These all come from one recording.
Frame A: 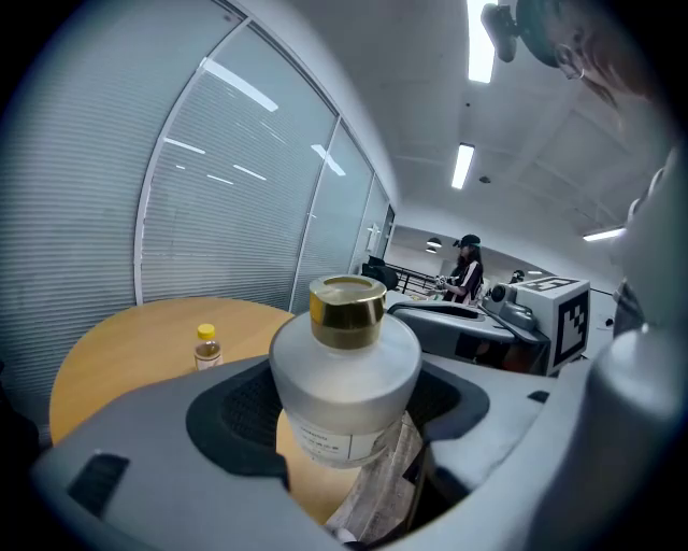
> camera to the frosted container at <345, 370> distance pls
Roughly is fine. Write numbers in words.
seven centimetres
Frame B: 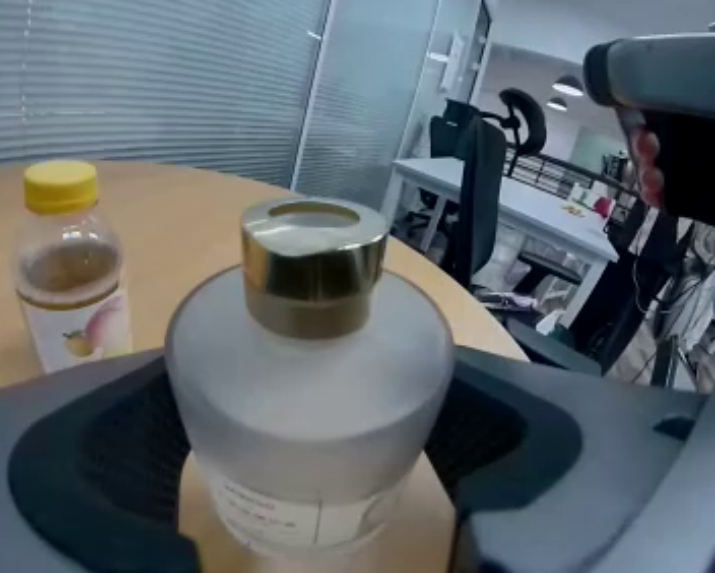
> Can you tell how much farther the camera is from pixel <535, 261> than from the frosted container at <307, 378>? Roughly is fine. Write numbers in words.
ninety-five centimetres
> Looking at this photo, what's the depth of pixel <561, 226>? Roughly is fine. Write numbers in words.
one hundred ten centimetres
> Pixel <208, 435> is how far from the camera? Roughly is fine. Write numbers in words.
eight centimetres
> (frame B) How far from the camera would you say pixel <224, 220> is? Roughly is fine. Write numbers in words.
forty-seven centimetres
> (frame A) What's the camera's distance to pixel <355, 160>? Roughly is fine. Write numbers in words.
one hundred sixty-two centimetres
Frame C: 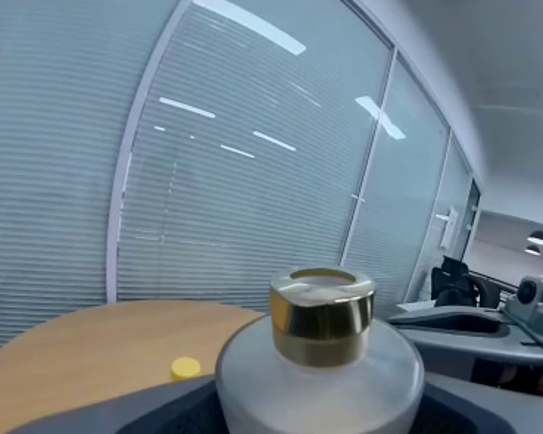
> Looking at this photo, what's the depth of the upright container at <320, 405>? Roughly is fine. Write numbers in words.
four centimetres
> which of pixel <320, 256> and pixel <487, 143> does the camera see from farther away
pixel <487, 143>
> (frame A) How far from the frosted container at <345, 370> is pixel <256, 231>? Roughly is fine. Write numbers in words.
one hundred eight centimetres
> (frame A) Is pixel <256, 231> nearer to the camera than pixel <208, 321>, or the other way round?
pixel <208, 321>
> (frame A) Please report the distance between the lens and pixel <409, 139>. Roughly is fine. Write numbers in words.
two hundred thirty-three centimetres
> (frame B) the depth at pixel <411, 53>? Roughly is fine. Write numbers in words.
one hundred forty-four centimetres
